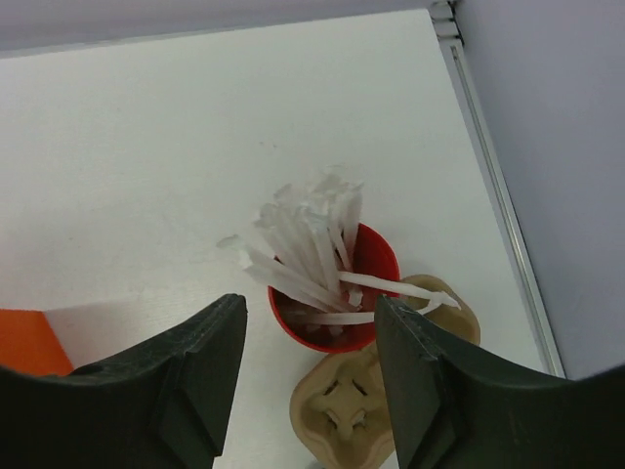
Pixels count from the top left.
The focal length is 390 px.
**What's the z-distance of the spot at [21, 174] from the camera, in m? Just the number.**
0.44

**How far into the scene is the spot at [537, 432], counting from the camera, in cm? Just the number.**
5

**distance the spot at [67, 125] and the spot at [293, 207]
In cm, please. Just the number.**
37

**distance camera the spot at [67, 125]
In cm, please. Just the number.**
46

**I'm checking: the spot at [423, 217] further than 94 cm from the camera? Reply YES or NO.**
NO.

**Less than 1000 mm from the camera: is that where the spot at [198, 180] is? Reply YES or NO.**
YES.

